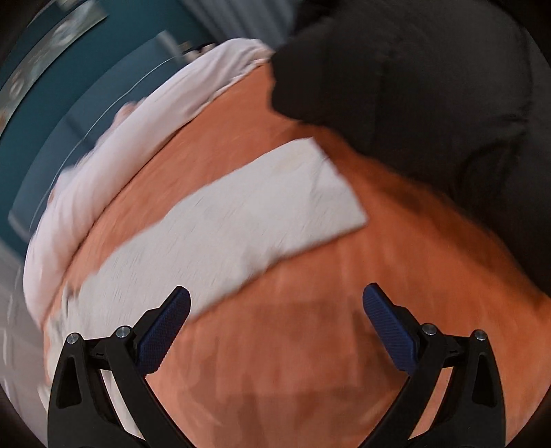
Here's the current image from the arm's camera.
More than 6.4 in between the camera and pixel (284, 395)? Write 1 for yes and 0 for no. 0
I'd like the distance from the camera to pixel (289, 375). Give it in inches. 3.8 in
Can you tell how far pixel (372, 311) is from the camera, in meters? 0.091 m
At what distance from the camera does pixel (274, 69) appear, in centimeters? 19.1 cm
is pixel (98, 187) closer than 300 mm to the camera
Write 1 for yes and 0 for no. 0
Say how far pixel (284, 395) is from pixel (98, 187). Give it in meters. 0.762 m
